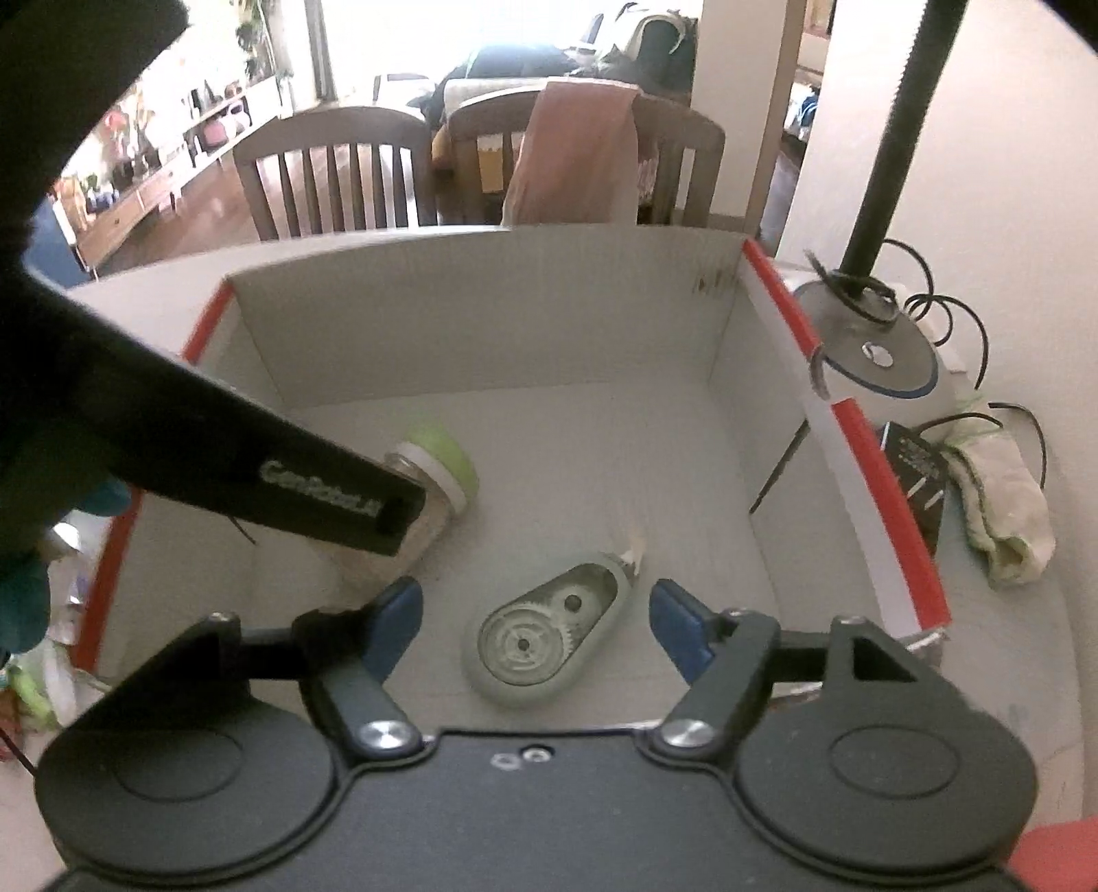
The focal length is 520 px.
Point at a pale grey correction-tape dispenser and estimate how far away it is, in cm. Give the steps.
Location: (549, 634)
Edges: (469, 680), (633, 581)
Apparent size = sqrt((633 - 469)^2 + (680 - 581)^2) = 192 px
Actual size: about 8.7 cm
Distance from the camera = focal length * actual size / apparent size = 520 * 8.7 / 192 = 23.6 cm
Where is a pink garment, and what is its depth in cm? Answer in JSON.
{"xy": [576, 147], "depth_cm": 71.7}
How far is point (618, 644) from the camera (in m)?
0.226
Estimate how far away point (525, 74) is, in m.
1.481
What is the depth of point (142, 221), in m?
2.071
